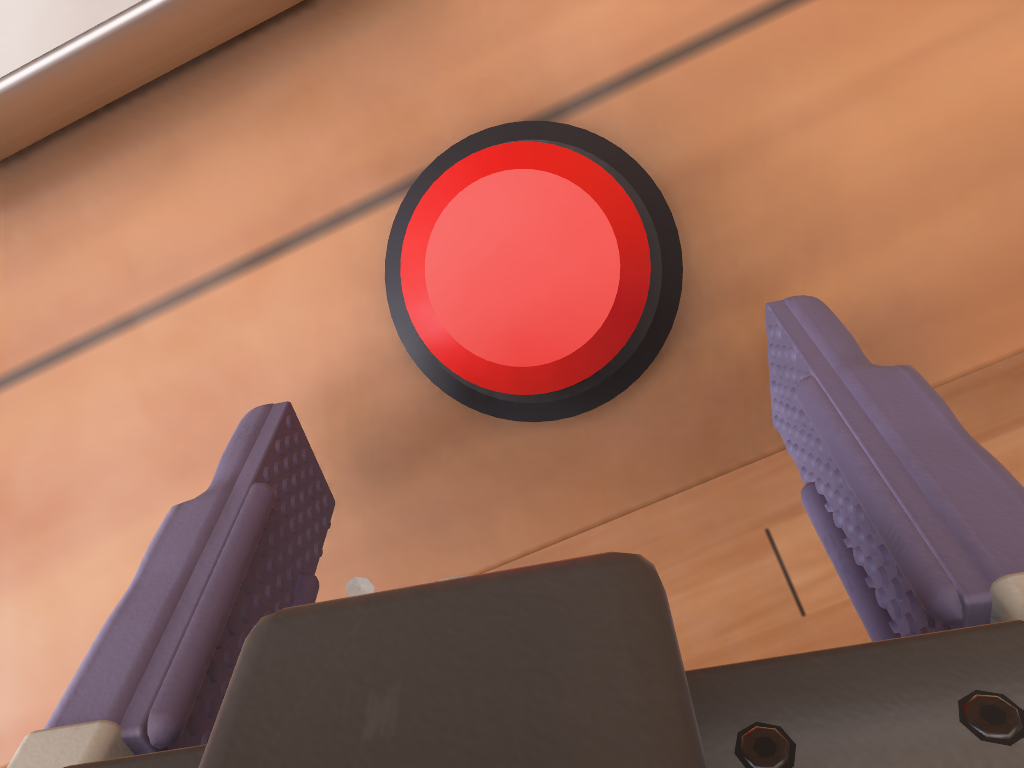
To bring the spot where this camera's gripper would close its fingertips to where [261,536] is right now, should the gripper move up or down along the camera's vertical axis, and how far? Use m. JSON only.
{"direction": "down", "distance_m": 0.021}

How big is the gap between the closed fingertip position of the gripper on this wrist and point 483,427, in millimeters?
25

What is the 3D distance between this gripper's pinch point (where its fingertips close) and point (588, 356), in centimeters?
2.0

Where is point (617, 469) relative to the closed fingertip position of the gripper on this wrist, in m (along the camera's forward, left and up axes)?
(0.020, -0.020, -0.014)

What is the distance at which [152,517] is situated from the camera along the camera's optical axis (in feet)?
0.621

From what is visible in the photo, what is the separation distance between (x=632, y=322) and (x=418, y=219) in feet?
0.148

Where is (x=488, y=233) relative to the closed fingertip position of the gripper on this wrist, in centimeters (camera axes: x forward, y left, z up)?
(-1.7, 0.9, 3.3)

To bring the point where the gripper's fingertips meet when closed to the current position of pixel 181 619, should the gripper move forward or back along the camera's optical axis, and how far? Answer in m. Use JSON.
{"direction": "back", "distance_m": 0.051}

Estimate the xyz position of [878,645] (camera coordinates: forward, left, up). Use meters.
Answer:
(0.068, -0.033, -0.023)

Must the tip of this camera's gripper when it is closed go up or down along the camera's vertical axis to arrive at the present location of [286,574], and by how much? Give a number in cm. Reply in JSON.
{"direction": "down", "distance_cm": 2.9}

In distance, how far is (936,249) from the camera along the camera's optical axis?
6.55 inches

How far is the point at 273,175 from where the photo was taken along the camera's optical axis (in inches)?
6.99

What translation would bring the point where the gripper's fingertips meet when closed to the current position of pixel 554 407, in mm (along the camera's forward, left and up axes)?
(11, -5, 0)

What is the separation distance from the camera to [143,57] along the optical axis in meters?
0.162

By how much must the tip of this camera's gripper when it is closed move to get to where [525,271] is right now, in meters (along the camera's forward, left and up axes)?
(-0.017, 0.002, 0.026)

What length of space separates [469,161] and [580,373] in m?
0.045

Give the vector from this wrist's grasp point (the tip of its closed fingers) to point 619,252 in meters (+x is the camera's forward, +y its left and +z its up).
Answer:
(-0.019, -0.015, 0.029)

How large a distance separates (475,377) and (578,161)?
45mm

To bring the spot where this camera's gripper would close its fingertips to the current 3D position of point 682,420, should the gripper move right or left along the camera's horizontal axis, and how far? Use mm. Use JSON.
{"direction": "right", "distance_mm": 34}

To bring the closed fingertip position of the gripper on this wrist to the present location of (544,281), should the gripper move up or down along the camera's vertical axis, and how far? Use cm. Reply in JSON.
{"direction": "up", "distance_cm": 2.4}
